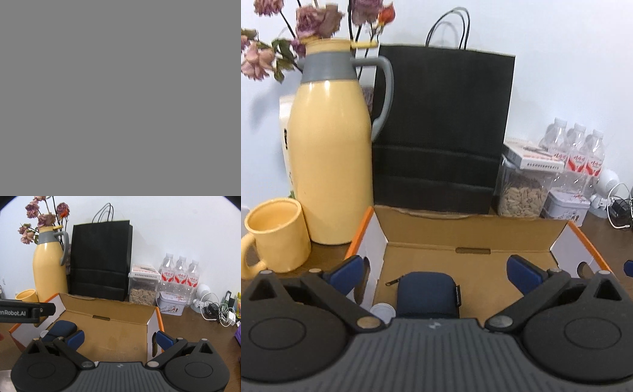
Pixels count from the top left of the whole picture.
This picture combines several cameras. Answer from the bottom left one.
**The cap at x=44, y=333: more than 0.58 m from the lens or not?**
no

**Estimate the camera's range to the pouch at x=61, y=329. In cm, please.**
24.8

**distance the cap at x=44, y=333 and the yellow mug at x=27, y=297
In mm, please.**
168

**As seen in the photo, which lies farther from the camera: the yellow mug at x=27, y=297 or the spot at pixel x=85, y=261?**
spot at pixel x=85, y=261

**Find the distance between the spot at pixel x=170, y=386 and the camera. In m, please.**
0.037

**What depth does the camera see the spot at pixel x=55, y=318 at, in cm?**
31.8

